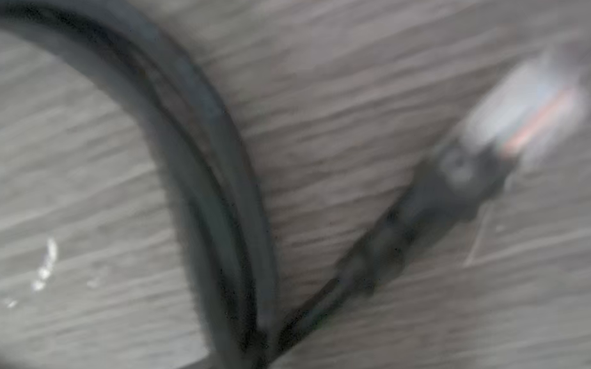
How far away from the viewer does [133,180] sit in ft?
0.288

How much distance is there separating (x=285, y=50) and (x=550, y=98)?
1.86 inches

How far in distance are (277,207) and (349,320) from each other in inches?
1.01

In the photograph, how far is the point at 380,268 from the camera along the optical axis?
0.245 feet

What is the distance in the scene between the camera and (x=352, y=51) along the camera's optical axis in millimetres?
80

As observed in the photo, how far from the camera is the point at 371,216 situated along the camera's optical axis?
0.268 feet

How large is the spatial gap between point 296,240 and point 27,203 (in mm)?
57

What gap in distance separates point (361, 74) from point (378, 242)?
1.11 inches

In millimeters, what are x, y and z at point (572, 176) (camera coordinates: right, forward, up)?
(50, 77, 1)

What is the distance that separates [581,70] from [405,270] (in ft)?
0.144

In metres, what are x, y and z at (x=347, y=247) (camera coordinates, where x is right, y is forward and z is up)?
(0.010, 0.083, -0.012)

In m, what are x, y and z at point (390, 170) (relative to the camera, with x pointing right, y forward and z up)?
(0.018, 0.081, 0.002)

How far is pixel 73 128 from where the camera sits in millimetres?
89

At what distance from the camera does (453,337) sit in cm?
8.2

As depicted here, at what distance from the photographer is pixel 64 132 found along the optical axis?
89 millimetres

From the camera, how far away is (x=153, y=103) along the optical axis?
76mm

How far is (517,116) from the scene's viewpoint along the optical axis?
3.02 inches
